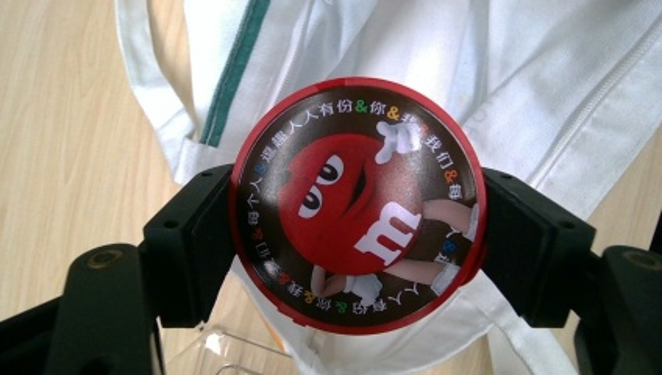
Q1. I want to know how far the white cloth located at <536, 67> is from the camera. Use cm. Round it. Write numbers in words.
A1. Twenty centimetres

Q2. gripper aperture needed for the round red candy tin located at <356, 188> (cm)? Round it. Write numbers in words.
A2. Six centimetres

Q3. What's the depth of the round red candy tin located at <356, 188> in this frame (cm)? Round it. Write numbers in words.
A3. Eight centimetres

